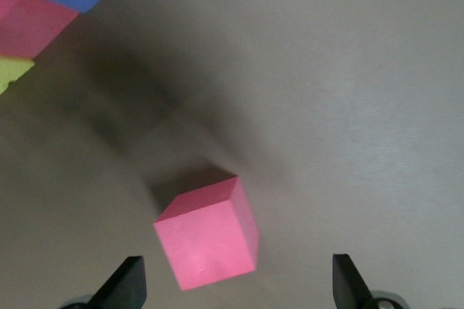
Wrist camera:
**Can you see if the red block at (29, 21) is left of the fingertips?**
yes

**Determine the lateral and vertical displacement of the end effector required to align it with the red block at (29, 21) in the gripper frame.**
156 millimetres to the left, then 139 millimetres up

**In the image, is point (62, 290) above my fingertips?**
no

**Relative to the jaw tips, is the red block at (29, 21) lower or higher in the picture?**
higher

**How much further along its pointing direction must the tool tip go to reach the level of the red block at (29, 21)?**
approx. 82 millimetres

